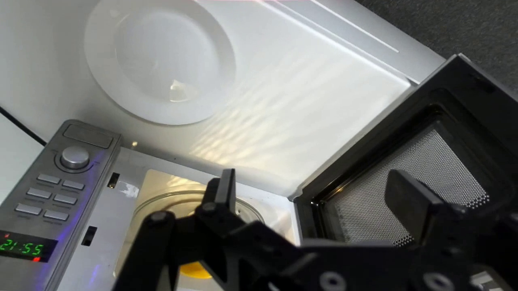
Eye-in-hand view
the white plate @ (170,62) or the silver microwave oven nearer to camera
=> the silver microwave oven
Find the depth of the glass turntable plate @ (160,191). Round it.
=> 0.49 meters
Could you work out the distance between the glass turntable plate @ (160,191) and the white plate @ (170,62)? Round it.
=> 0.24 meters
